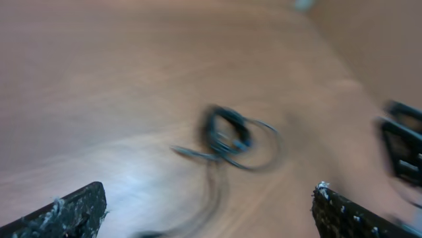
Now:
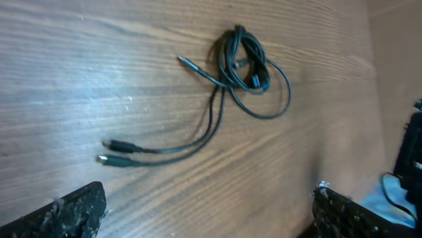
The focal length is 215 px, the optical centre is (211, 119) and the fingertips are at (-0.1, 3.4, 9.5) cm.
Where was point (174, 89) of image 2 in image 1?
[174, 173]
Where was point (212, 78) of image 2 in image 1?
[202, 153]
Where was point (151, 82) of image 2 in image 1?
[155, 175]
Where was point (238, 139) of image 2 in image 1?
[245, 195]
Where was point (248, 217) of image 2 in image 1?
out of view
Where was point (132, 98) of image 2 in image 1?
[143, 193]
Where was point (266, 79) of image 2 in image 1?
[248, 138]
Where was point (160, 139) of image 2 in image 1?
[176, 218]
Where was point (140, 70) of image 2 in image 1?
[144, 168]
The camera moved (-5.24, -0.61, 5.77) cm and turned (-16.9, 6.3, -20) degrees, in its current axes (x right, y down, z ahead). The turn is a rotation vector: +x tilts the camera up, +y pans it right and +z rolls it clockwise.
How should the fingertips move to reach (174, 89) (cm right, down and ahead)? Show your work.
In image 1: (174, 173)
Lens distortion: small
With the camera's turn undone = (174, 173) rotated by (16.9, -6.3, 20) degrees = (145, 90)
Parallax in x = 145 - 174 = -29 px
Pixels from centre = 145 - 211 = -66 px
Depth = (focal length * move right - pixels from centre * move ahead) / parallax = (215 * (-5.24) - (-66) * 5.77) / (-29) = (-1126.6 - (-380.82)) / (-29) = -745.78 / (-29) = 25.7 cm
Right of the camera = (x - centre x) * depth / focal length = (174 - 211) * 25.7 / 215 = -4.4 cm
Down from the camera = (y - centre y) * depth / focal length = (89 - 119) * 25.7 / 215 = -3.6 cm
From the fingertips = (right, down, depth) - fingertips = (-4.4, -3.6, 25.7) - (-0.1, 3.4, 9.5) = (-4.3, -7.0, 16.2) cm
Would the fingertips close on that exact spot? no
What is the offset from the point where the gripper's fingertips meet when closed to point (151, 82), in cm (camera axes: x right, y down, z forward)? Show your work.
In image 1: (155, 175)
Lens distortion: small
With the camera's turn undone = (155, 175) rotated by (16.9, -6.3, 20) degrees = (125, 85)
Parallax in x = 125 - 151 = -26 px
Pixels from centre = 125 - 211 = -86 px
Depth = (focal length * move right - pixels from centre * move ahead) / parallax = (215 * (-5.24) - (-86) * 5.77) / (-26) = (-1126.6 - (-496.22)) / (-26) = -630.38 / (-26) = 24.2 cm
Right of the camera = (x - centre x) * depth / focal length = (151 - 211) * 24.2 / 215 = -6.8 cm
Down from the camera = (y - centre y) * depth / focal length = (82 - 119) * 24.2 / 215 = -4.2 cm
From the fingertips = (right, down, depth) - fingertips = (-6.8, -4.2, 24.2) - (-0.1, 3.4, 9.5) = (-6.7, -7.6, 14.7) cm
Would the fingertips close on that exact spot? no
